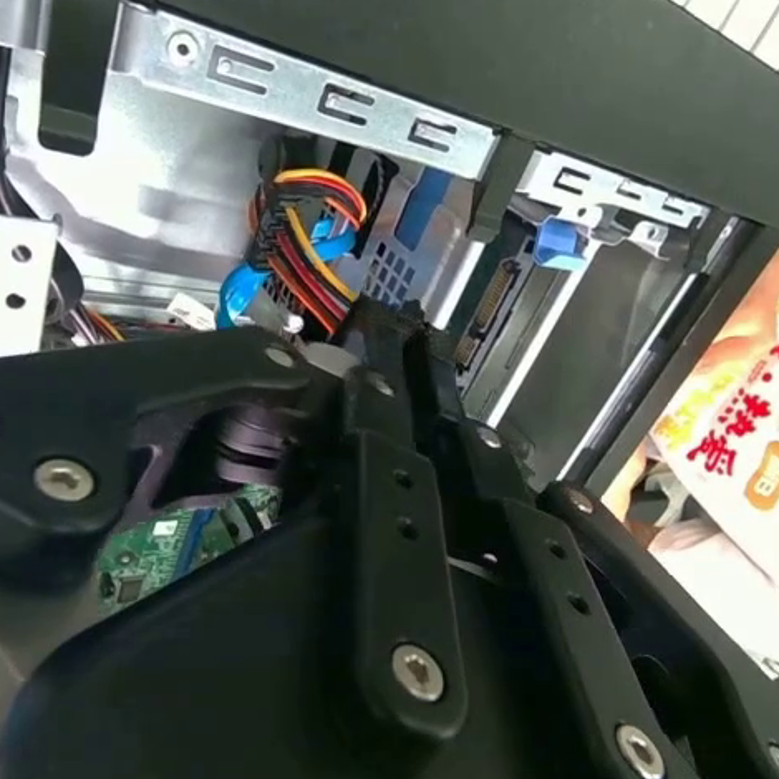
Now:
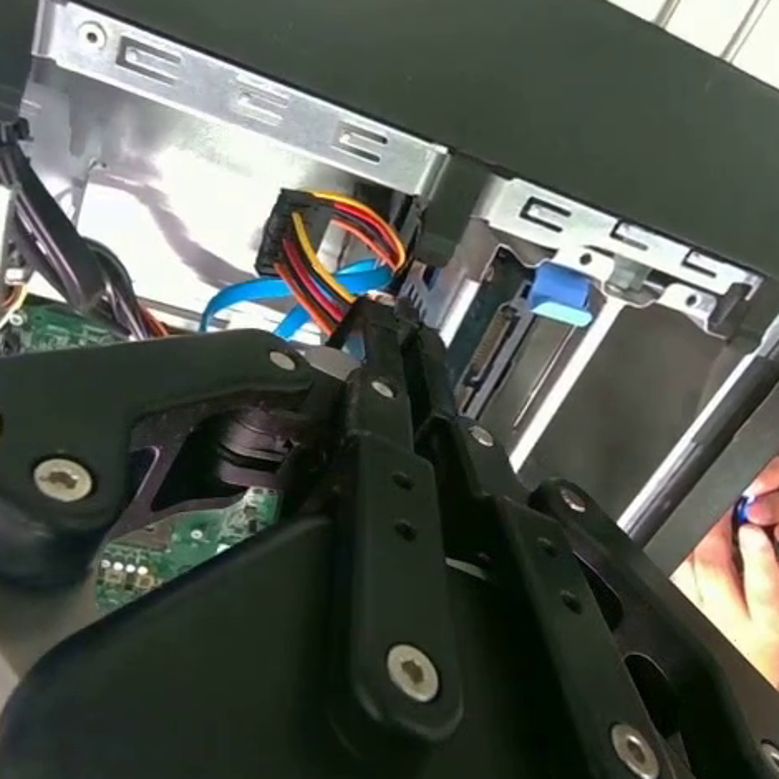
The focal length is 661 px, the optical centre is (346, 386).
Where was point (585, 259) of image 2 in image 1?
[582, 211]
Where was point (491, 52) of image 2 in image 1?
[552, 38]
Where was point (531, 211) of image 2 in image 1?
[561, 179]
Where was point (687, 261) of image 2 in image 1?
[665, 204]
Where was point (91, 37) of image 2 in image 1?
[182, 49]
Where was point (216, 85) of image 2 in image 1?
[305, 90]
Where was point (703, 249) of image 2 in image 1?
[678, 192]
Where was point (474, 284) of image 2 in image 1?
[479, 244]
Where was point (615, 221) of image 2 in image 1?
[622, 179]
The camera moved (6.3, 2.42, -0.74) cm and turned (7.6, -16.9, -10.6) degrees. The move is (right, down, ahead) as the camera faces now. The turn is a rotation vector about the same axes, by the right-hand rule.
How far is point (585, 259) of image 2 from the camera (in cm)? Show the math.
Same point in image 1: (582, 211)
Lens distortion: small
Without the rotation = (582, 211) rotated by (-7.6, 16.9, 10.6) degrees = (852, 353)
Disparity in x = 852 − 585 = 267 px
Pixels from centre = 852 − 346 = 506 px
Depth = (focal length × move right − pixels from centre × move ahead) / disparity = (661 × 6.3 − 506 × (-0.74)) / 267 = (4164.3 − (-374.44)) / 267 = 4538.74 / 267 = 17.0 cm
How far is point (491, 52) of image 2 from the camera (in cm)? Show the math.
Same point in image 1: (552, 38)
Lens distortion: small
Without the rotation = (552, 38) rotated by (-7.6, 16.9, 10.6) degrees = (837, 163)
Disparity in x = 837 − 491 = 346 px
Pixels from centre = 837 − 346 = 491 px
Depth = (focal length × move right − pixels from centre × move ahead) / disparity = (661 × 6.3 − 491 × (-0.74)) / 346 = (4164.3 − (-363.34)) / 346 = 4527.64 / 346 = 13.1 cm
